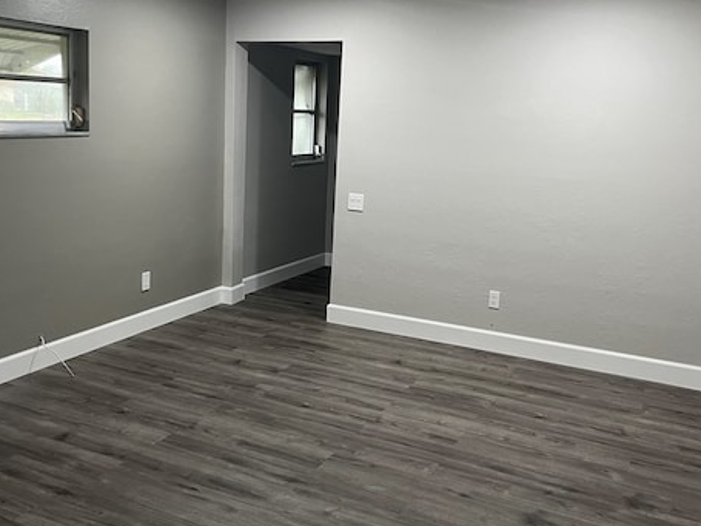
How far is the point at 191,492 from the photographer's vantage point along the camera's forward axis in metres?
3.03

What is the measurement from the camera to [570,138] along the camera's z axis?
4610mm

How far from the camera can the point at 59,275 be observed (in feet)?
14.1

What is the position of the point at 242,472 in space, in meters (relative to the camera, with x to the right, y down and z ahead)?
(-0.48, 0.92, 3.22)

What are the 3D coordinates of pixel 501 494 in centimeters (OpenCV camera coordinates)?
(64, 98, 319)

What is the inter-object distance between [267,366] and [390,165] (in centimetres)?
167

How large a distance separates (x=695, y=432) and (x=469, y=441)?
1228 mm

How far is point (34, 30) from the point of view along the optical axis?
13.3ft

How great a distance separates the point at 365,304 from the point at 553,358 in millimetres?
1371

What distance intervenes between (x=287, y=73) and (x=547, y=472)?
4.20 metres

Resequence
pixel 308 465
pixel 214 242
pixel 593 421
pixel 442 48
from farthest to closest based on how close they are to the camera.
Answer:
pixel 214 242 → pixel 442 48 → pixel 593 421 → pixel 308 465

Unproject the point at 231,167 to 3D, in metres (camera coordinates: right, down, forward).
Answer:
(-0.95, -0.76, 5.72)

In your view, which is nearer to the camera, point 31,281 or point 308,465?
point 308,465

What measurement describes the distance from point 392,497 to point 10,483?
159 cm

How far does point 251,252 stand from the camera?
6.24 meters

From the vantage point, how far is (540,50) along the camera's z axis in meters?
4.59

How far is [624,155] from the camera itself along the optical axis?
14.7 ft

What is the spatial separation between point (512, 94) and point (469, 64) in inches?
14.0

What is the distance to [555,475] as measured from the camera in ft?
11.1

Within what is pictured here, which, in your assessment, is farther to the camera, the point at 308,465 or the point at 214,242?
the point at 214,242

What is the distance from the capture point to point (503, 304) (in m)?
4.98

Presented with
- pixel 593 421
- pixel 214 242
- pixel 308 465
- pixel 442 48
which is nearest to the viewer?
pixel 308 465
